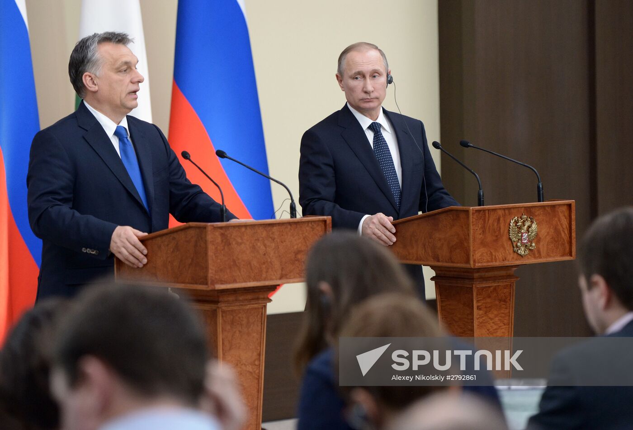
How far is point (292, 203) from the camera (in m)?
6.773
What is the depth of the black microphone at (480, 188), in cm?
722.7
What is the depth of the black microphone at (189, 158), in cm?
642.6
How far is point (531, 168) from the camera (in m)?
7.328
